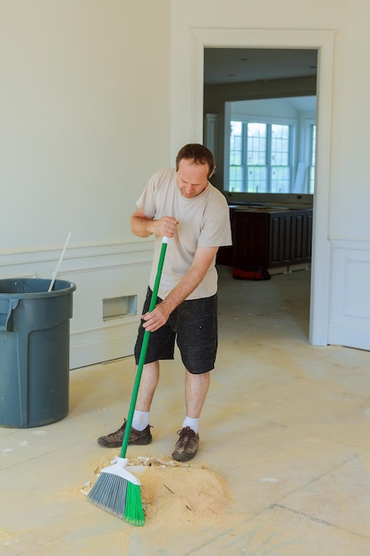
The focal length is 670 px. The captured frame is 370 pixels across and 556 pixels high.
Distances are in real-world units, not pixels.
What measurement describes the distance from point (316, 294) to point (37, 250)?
2149 millimetres

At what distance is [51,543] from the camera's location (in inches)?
91.0

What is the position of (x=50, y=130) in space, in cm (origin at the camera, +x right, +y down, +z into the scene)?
(-82, -89, 403)

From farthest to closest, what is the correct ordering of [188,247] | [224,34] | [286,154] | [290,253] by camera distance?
1. [286,154]
2. [290,253]
3. [224,34]
4. [188,247]

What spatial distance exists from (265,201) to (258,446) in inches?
335

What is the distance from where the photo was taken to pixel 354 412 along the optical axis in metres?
3.64

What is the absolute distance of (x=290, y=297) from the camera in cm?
700

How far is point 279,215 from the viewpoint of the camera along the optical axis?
859 centimetres

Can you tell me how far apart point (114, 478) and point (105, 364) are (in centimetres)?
200

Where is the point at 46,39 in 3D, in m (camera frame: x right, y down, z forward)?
(-0.82, -1.41, 3.93)

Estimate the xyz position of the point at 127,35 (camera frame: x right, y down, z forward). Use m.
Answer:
(-0.38, -1.58, 4.34)

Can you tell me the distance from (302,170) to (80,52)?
9932 millimetres

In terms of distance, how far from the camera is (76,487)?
2.72 meters

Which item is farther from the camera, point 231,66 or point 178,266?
point 231,66

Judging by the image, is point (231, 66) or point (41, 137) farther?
point (231, 66)

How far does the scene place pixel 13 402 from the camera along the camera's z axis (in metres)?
3.32

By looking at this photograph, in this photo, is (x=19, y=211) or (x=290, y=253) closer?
(x=19, y=211)

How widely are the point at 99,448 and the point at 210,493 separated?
2.29ft

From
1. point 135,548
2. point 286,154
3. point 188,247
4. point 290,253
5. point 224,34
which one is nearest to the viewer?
point 135,548

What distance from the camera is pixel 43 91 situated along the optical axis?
396cm

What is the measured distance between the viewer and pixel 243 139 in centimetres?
1310

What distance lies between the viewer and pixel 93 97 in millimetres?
4227

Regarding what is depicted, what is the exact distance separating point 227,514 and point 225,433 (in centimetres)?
84
